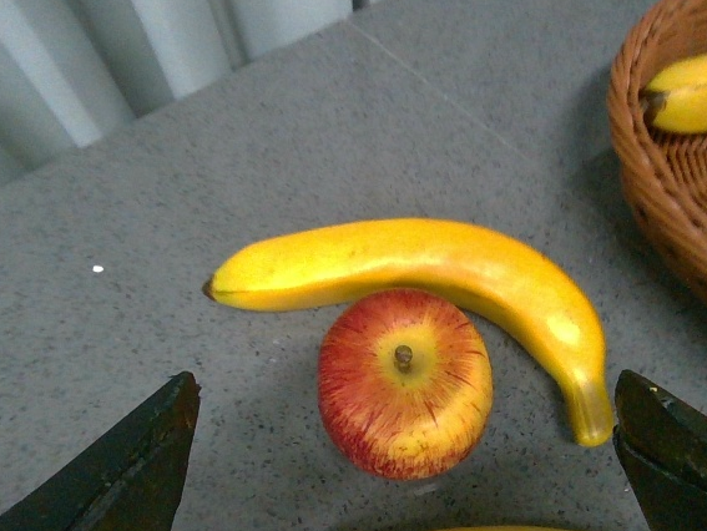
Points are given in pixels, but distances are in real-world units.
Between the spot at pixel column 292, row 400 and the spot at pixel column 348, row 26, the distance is 29.2 centimetres.
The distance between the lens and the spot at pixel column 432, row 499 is 20.7 centimetres.
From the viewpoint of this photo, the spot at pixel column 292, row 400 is 23.3 centimetres away.
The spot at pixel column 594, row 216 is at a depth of 27.6 centimetres.
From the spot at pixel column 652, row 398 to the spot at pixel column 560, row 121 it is 26.9 centimetres.
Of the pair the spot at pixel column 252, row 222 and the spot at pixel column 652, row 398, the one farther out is the spot at pixel column 252, row 222.
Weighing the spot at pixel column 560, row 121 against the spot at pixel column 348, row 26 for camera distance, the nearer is the spot at pixel column 560, row 121.
